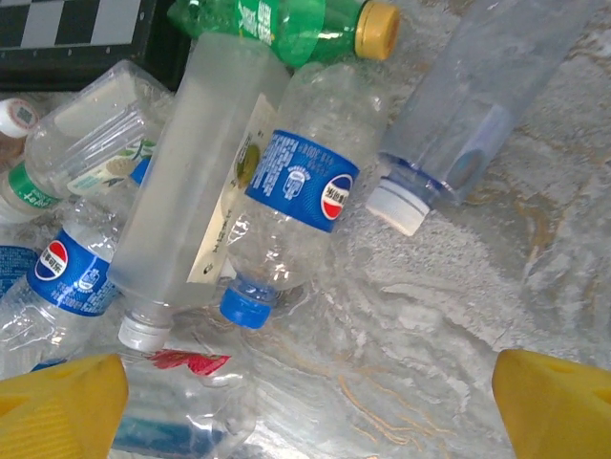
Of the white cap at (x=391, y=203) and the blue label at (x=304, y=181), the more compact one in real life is the white cap.
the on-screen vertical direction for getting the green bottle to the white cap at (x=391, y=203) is down
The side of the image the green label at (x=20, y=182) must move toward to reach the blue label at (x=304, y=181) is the right.
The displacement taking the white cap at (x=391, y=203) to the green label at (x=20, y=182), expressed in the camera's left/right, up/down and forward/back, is 260 millimetres left, 22 millimetres up and 83 millimetres forward.
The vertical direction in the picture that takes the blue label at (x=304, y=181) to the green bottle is up.
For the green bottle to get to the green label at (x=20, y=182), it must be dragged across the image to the left.
